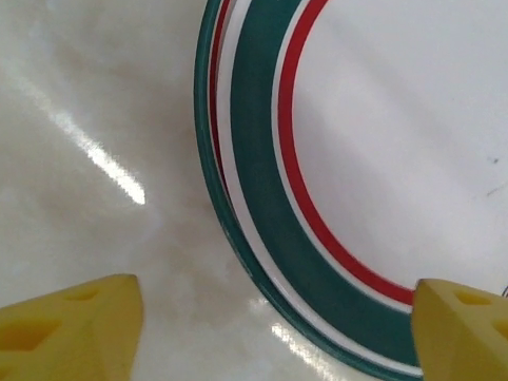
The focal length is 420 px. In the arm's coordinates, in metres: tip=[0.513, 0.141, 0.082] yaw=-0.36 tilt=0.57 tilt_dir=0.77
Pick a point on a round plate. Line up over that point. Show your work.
Round plate: pixel (450, 121)
Where the gripper would land: (245, 260)
Offset right in the picture ≈ 0.089 m
Offset up in the picture ≈ 0.048 m
Picture right, in the arm's axes = (cos(yaw), sin(yaw)) = (cos(-0.36), sin(-0.36)) = (0.936, -0.352)
Picture up, in the arm's axes = (-sin(yaw), cos(yaw)) = (0.352, 0.936)
Move = offset right × picture right + offset up × picture up = 0.089 × (0.936, -0.352) + 0.048 × (0.352, 0.936) = (0.100, 0.014) m
Target = tip + move = (0.513, 0.141) + (0.100, 0.014) = (0.613, 0.155) m
Distance to move = √(0.100² + 0.014²) = 0.101 m
Lined up already (within 0.02 m)? 0.101 ≥ 0.02, so no
